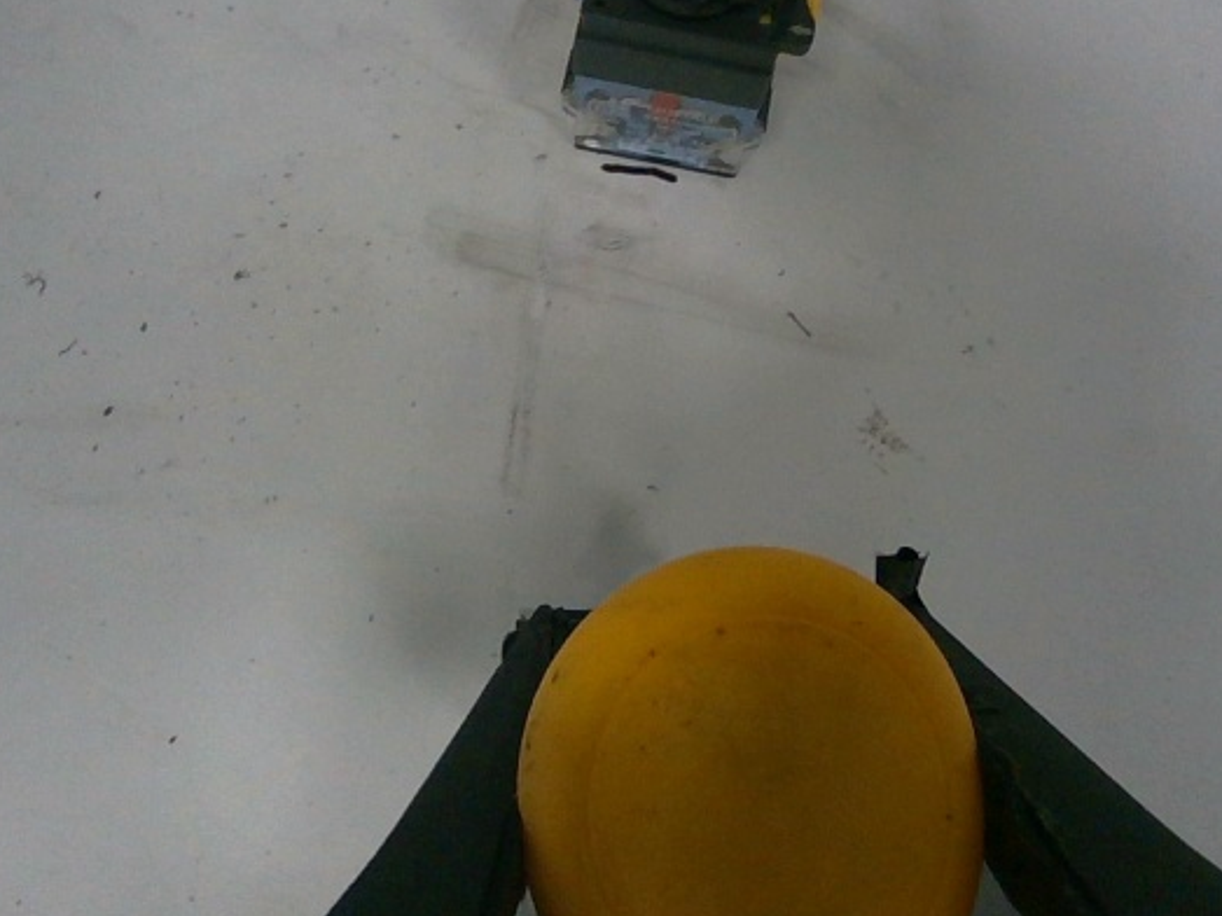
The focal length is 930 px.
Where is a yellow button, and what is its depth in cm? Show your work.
Location: (746, 781)
Edge pixels: (522, 753), (975, 753)
Apparent span = 975 − 522 = 453 px
Real span ≈ 3.7 cm
Depth = focal length × real span ÷ apparent span = 930 × 3.7 ÷ 453 = 7.6 cm
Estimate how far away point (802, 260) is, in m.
0.176
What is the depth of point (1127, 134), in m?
0.186
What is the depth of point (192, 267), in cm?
17.0
